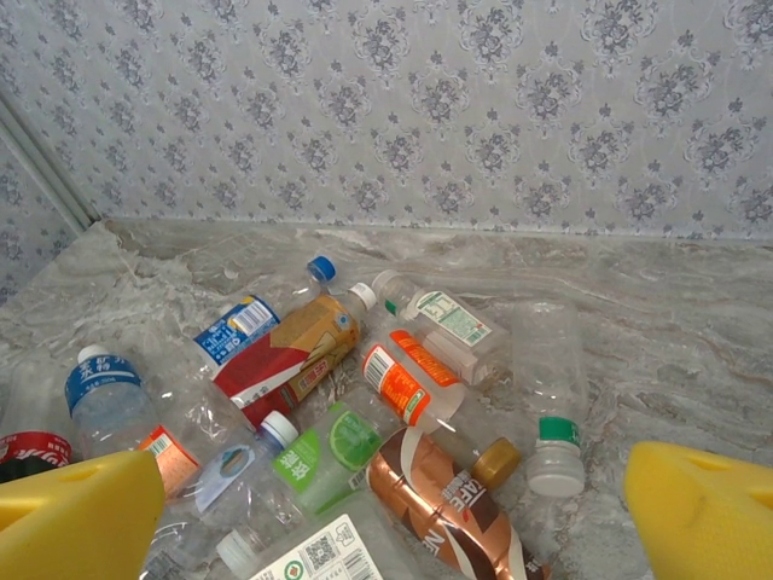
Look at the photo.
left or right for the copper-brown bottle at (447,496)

Right.

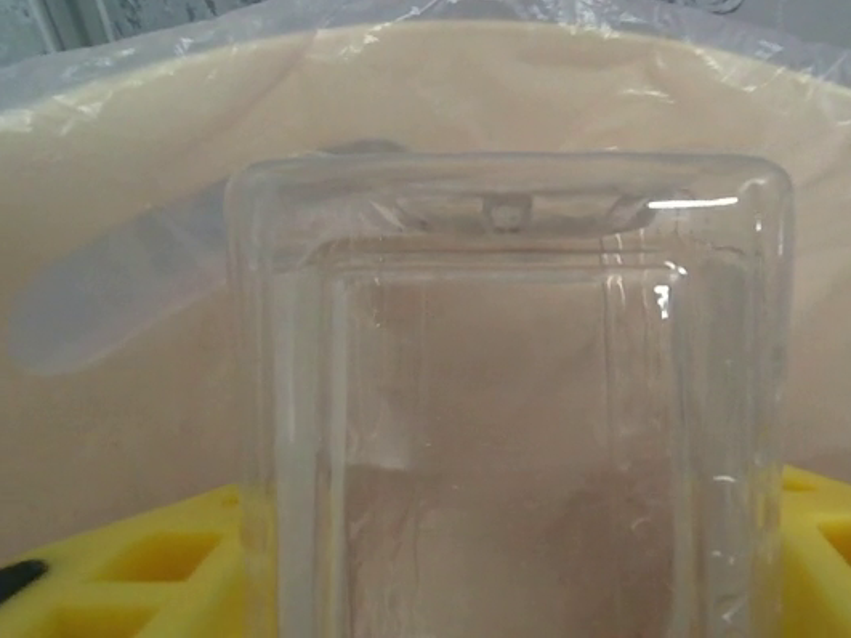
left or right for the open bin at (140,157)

Left.

